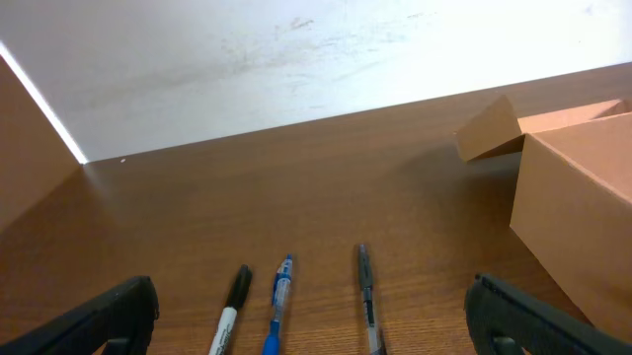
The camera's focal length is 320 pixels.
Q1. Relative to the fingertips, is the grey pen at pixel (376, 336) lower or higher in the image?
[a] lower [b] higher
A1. a

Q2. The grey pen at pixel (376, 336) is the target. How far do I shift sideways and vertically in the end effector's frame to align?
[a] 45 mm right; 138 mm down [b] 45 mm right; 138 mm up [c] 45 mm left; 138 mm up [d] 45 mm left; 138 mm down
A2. a

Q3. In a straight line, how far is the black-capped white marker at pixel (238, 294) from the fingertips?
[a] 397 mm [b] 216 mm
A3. b

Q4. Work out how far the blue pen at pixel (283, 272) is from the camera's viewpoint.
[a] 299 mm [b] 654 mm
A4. a

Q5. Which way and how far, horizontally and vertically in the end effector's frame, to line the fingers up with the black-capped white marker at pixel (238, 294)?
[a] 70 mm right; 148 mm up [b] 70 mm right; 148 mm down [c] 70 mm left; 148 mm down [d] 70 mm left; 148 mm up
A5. c

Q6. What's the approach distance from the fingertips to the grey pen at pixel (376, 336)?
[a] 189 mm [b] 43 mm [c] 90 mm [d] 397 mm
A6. c

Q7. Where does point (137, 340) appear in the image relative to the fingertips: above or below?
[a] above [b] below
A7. b

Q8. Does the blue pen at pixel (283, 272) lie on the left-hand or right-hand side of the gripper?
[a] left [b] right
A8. a

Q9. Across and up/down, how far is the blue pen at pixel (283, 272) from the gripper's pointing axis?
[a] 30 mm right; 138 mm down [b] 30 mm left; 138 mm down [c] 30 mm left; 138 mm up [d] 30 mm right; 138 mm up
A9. b

